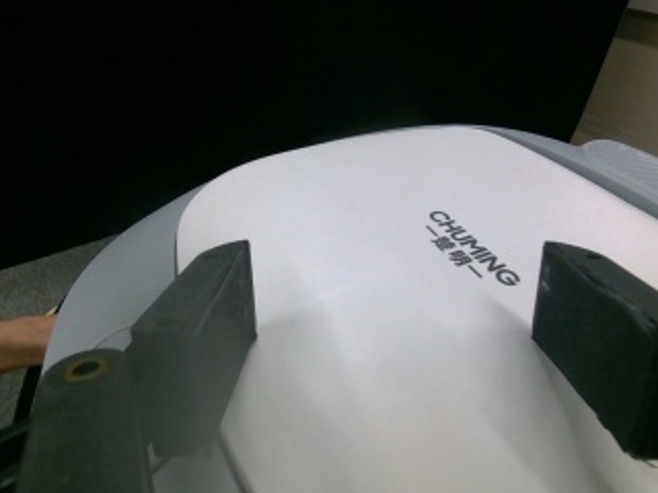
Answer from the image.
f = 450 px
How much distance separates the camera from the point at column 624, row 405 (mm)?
71

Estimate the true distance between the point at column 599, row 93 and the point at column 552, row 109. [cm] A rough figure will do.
38

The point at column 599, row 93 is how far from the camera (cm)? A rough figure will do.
158

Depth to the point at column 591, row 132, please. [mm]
1661

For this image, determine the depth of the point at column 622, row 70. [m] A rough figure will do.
1.49

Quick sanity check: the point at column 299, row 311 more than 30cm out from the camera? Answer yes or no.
no

